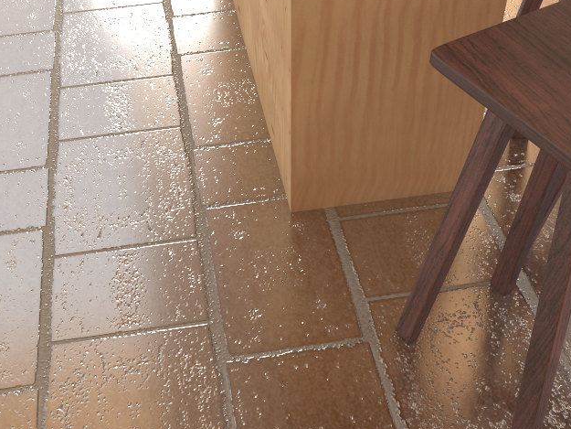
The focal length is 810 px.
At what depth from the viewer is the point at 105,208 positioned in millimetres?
2397

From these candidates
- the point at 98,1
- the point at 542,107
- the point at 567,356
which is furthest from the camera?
the point at 98,1

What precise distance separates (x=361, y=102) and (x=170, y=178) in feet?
2.23

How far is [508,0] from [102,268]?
1.96m

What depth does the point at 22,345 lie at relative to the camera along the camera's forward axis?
2.04 meters

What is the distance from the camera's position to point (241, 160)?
2.55 m

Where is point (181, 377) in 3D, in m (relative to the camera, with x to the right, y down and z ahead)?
(-0.25, 0.40, 1.98)

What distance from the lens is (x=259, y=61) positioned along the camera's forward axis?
263 cm

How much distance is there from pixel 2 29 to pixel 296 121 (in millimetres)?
1573

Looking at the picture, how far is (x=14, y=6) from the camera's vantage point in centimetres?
323

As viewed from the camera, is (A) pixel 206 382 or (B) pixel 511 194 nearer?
(A) pixel 206 382

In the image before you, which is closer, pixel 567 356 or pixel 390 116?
pixel 567 356

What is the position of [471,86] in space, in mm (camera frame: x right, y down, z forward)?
(316, -218, 1394)

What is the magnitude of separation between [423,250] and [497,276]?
0.72 ft

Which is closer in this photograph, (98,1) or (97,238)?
(97,238)

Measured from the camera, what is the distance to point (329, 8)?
6.31ft

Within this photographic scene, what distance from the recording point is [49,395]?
6.37 feet

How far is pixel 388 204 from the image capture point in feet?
7.89

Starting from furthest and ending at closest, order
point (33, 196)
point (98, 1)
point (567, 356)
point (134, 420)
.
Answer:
point (98, 1) → point (33, 196) → point (567, 356) → point (134, 420)

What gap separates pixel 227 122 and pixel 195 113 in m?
0.12

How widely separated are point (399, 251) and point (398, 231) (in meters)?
0.07

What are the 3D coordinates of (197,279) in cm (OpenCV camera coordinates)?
(-24, 18, 220)

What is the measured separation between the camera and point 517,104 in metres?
1.35
